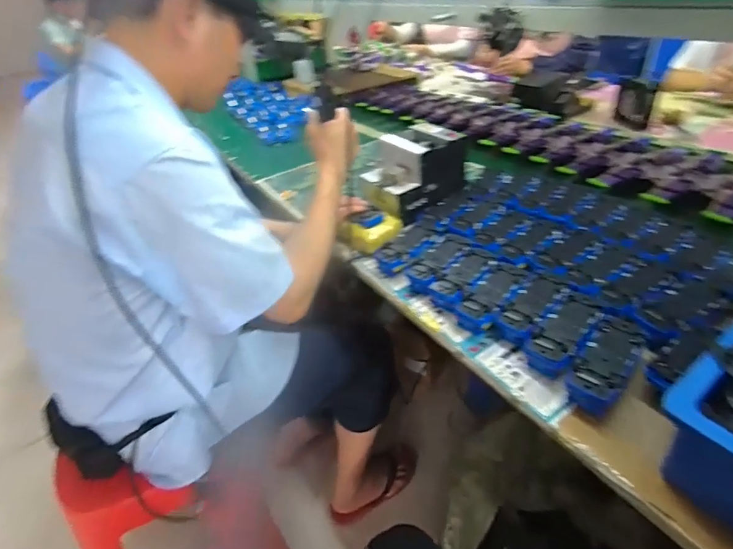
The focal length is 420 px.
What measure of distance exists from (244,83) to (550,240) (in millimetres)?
1631

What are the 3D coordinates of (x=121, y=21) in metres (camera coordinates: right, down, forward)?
(-0.323, -0.333, 0.521)

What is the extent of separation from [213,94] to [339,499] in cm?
96.7

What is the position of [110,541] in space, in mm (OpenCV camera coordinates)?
(-450, 465, 773)

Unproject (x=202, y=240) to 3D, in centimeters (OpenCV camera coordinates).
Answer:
(-20.1, -4.3, 50.7)

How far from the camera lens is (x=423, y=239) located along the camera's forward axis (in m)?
0.75

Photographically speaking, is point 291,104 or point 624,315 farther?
point 291,104

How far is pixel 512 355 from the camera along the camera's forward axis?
584mm

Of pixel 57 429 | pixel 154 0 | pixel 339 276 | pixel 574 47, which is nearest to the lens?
pixel 154 0

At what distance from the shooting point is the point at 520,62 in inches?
67.26

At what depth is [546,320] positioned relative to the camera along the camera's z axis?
0.58m

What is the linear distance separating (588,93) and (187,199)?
4.379ft

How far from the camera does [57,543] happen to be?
46.24 inches

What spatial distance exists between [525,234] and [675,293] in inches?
8.70

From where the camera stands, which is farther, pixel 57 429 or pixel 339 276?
pixel 339 276

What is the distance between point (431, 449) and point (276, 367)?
0.68 m

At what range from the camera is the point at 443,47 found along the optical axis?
2.04m

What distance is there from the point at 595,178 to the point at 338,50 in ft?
5.59

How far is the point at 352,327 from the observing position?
100.2 centimetres

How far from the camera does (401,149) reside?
2.669 ft

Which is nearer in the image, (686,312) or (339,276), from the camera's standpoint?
(686,312)

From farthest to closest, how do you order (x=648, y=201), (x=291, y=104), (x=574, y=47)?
(x=574, y=47) > (x=291, y=104) > (x=648, y=201)

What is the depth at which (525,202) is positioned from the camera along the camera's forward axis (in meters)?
0.81
